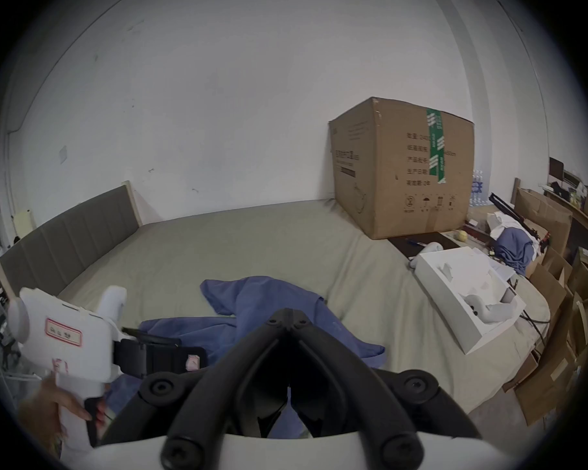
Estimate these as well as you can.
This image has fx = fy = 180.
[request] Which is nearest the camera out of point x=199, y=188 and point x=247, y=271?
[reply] point x=247, y=271
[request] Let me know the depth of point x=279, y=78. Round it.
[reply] 85 centimetres
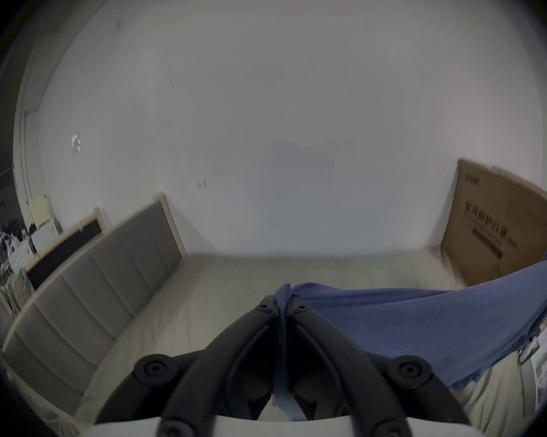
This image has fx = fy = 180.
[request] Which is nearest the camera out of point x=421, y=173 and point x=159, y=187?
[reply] point x=421, y=173
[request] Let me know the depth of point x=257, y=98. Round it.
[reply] 62 centimetres
